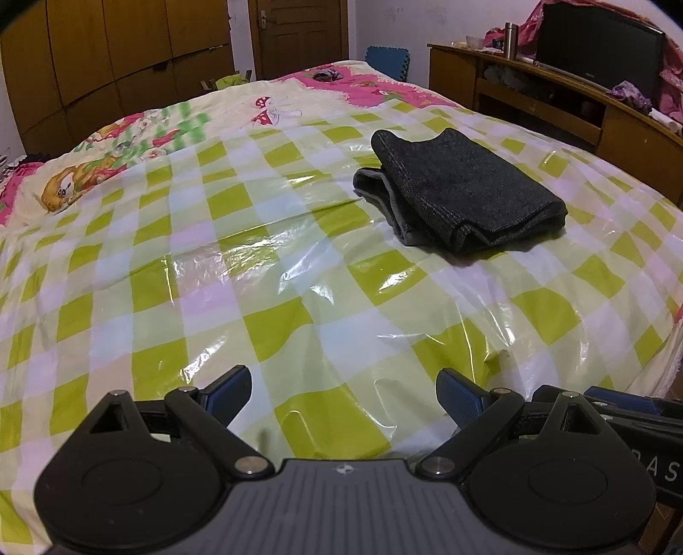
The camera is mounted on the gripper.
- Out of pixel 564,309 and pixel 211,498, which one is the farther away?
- Pixel 564,309.
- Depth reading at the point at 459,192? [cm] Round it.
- 34 cm.
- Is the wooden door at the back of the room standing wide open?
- No, the door is closed.
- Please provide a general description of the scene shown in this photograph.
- The photograph shows an indoor room in which a large surface is covered with a glossy checked sheet, with a folded dark cloth item resting on it. Wooden furniture, a closed door and a black flat-screen display are visible in the background. Dark gripper jaws appear along the lower edge of the view.
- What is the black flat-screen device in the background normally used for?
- Displaying video or television programmes.
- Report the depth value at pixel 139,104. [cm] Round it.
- 146 cm.
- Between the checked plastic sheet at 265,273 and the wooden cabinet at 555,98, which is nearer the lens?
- The checked plastic sheet.
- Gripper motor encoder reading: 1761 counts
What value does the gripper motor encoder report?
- The gripper motor encoder reports 1761 counts.
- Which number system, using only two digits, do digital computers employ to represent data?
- The binary system.
